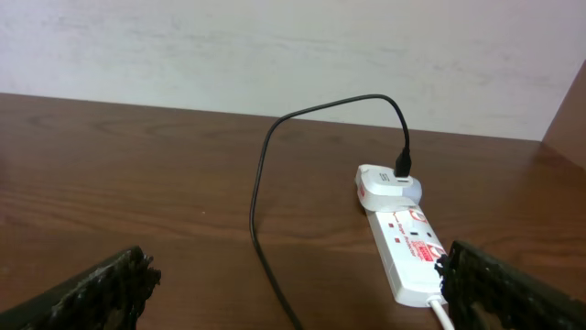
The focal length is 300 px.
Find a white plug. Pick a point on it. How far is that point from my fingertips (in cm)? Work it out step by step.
Where the fingertips would meet: pixel (289, 272), depth ≈ 9.5 cm
White plug: pixel (409, 247), depth ≈ 30.2 cm
Forward = object depth − fingertip depth = 30.2 − 9.5 = 20.7 cm
Right of the fingertips ≈ 12.2 cm
Down from the fingertips ≈ 5.0 cm
Total distance = √(forward² + right² + down²) = √(20.7² + 12.2² + 5.0²) = 24.5 cm
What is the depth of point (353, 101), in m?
0.626
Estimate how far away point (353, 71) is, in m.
0.576
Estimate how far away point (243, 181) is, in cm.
41.5
